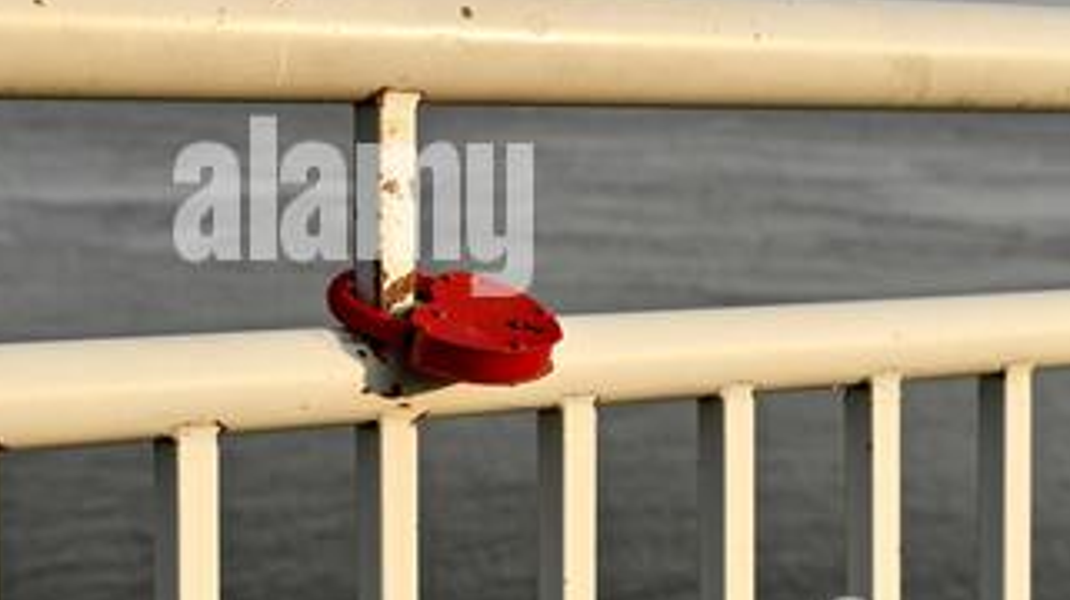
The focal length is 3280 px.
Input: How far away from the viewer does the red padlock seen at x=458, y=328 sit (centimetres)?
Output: 114.0 centimetres
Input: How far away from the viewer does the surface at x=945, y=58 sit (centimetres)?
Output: 123.5 centimetres
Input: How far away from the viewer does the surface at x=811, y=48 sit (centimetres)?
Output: 119.9 centimetres
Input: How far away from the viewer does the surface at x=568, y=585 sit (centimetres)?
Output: 118.7 centimetres
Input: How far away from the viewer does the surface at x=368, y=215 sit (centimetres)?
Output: 115.9 centimetres
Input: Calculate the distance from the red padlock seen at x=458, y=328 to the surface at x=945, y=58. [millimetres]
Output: 232 millimetres
